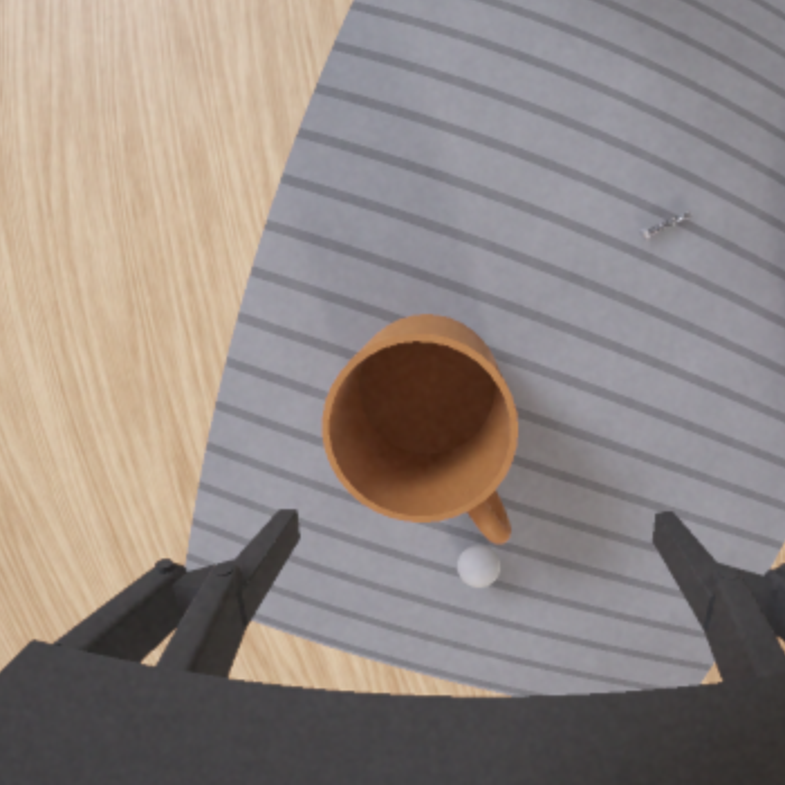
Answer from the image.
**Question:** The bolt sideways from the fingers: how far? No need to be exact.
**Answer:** About 10 centimeters to the right.

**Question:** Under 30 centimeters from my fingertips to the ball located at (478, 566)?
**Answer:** yes

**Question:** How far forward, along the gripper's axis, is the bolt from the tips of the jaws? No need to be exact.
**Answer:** 17 centimeters along the approach axis.

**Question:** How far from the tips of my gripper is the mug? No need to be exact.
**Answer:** approx 17 centimeters

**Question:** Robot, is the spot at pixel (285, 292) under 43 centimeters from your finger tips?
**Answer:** yes

